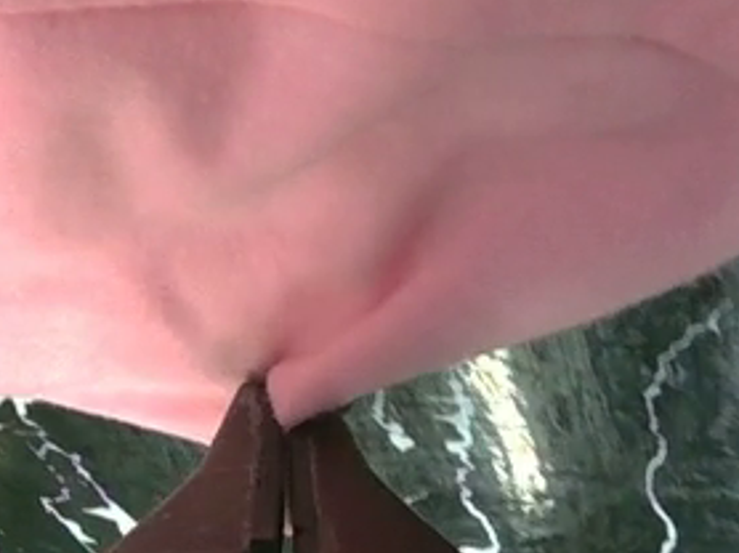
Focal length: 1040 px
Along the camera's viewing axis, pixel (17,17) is 10 centimeters out.
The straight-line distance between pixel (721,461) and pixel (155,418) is 8 centimeters.
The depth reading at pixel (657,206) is 10 centimeters.
